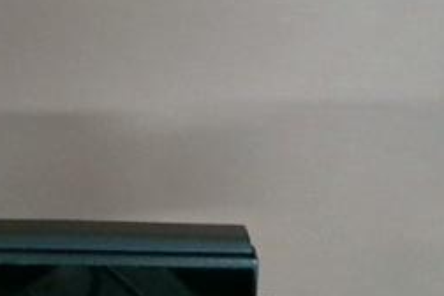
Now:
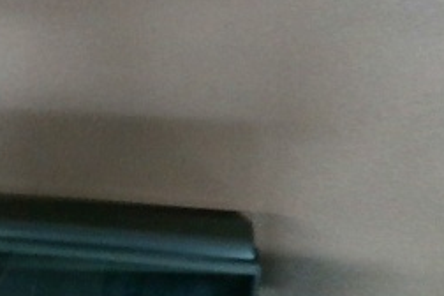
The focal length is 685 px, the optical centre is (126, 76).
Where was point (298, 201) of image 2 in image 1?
out of view
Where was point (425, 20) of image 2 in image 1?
out of view
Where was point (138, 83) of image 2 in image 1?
out of view
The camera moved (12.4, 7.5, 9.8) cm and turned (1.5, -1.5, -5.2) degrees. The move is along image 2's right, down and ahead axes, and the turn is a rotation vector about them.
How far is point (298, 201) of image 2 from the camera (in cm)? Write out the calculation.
In image 1: out of view, so can't triangulate
Depth by eye ≈ 14.1 cm
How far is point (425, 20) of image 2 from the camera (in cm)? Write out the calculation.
In image 1: out of view, so can't triangulate
Depth by eye ≈ 12.7 cm
